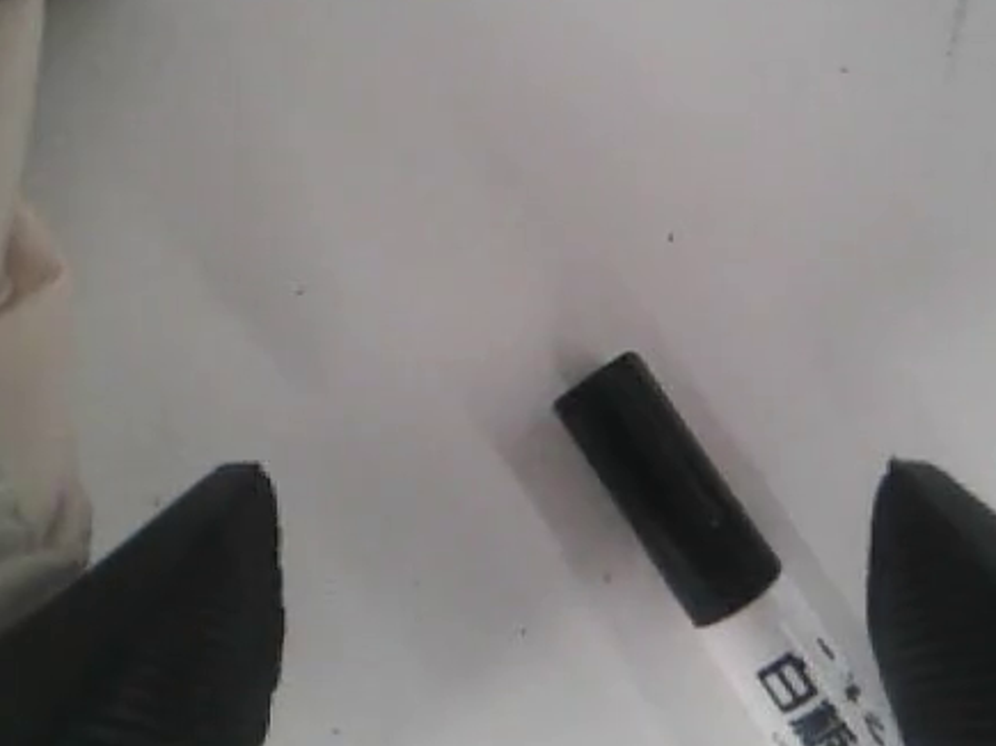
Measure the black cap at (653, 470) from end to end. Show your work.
True span ≈ 3.7 cm
Edge pixels: (589, 375), (745, 604)
Apparent span = sqrt((745 - 589)^2 + (604 - 375)^2) = 277 px
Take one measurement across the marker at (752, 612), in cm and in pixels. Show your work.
True span ≈ 1.6 cm
Edge pixels: (705, 643), (794, 587)
Apparent span = sqrt((794 - 705)^2 + (643 - 587)^2) = 105 px
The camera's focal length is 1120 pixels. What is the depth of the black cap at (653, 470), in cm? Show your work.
Distance from the camera = focal length * true span / apparent span = 1120 * 3.7 / 277 = 15.0 cm
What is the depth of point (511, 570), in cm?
17.1
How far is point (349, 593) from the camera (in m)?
0.17
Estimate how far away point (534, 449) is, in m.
0.17
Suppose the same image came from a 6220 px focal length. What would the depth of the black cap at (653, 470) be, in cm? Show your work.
Distance from the camera = focal length * true span / apparent span = 6220 * 3.7 / 277 = 83.1 cm
